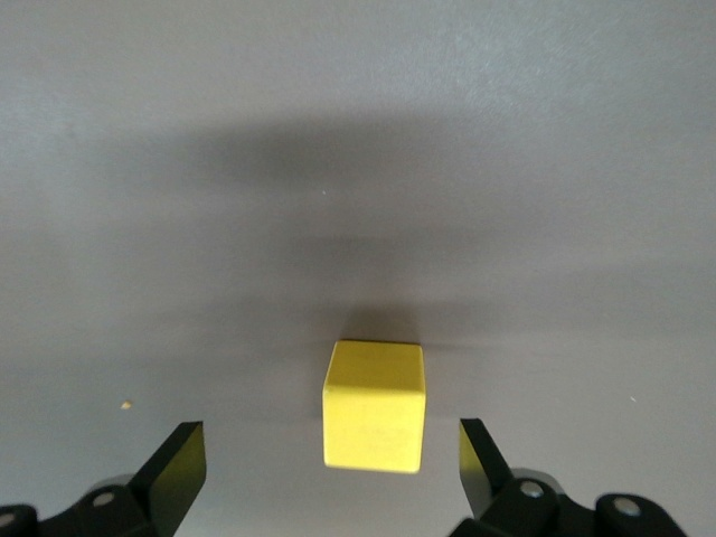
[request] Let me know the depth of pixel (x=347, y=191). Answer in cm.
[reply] 22 cm
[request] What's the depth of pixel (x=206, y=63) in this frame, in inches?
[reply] 8 in
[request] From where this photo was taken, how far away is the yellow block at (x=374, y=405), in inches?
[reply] 8 in
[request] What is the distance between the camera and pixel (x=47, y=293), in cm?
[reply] 26 cm
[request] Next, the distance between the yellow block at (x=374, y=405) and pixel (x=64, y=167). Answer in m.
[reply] 0.21 m
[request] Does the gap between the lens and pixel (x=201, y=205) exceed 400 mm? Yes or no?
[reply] No
